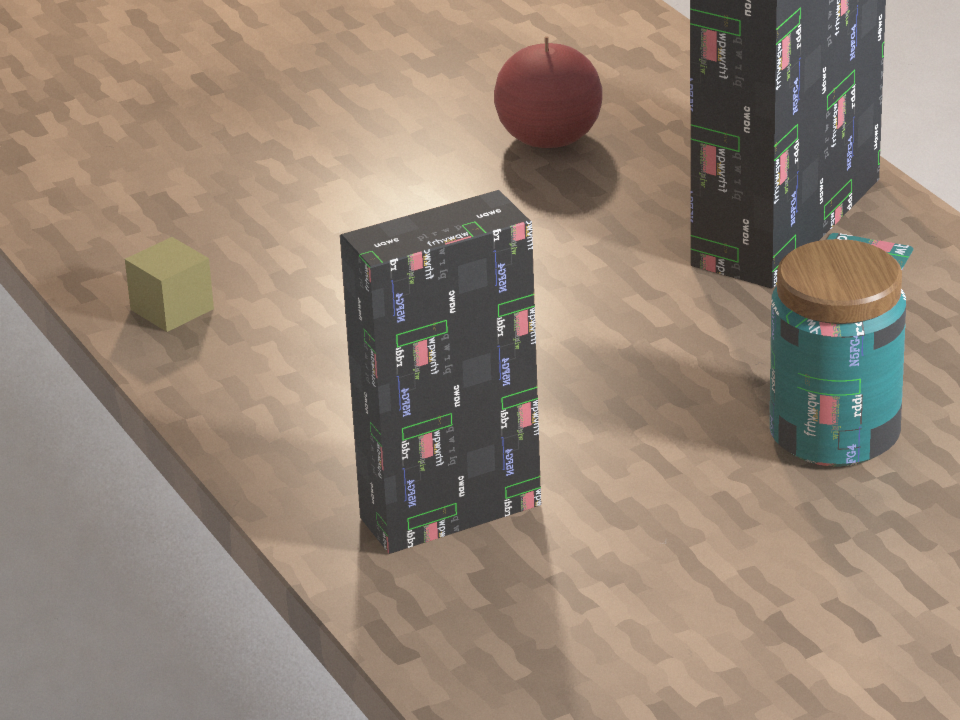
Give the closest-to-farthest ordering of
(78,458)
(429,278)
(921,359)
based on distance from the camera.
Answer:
(429,278), (921,359), (78,458)

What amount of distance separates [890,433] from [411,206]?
404 millimetres

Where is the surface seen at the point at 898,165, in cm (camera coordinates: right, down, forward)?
(44.3, -20.6, 334.6)

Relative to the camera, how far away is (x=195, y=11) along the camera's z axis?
7.469ft

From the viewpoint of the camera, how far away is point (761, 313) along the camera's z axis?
1911 millimetres

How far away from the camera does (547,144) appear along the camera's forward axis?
2069mm

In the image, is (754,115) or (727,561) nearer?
(727,561)

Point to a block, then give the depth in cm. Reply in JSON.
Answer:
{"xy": [169, 284], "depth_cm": 190.4}

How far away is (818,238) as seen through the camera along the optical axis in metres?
1.98

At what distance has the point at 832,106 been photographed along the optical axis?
6.360 ft

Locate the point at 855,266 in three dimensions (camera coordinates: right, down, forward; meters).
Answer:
(0.207, -0.052, 1.742)

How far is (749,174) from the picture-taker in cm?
189.8

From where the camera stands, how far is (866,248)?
69.18 inches

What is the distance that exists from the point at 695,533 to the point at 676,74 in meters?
0.53

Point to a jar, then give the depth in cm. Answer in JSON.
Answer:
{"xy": [837, 352], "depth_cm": 172.6}

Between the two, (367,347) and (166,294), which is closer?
(367,347)

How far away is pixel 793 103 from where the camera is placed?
1.89 meters

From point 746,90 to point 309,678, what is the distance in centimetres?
95.1

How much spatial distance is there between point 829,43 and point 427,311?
1.275 ft
